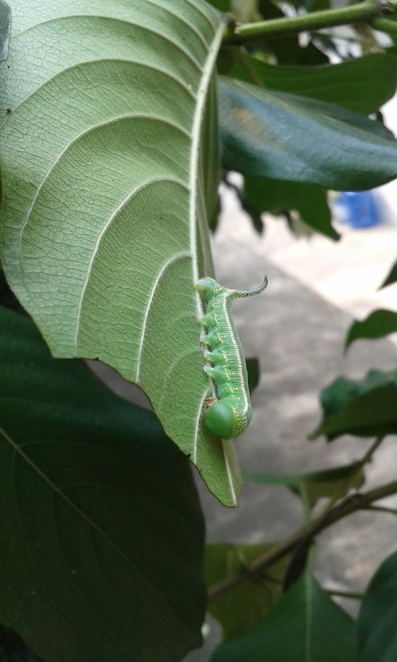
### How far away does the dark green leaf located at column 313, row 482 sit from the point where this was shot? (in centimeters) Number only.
37.8

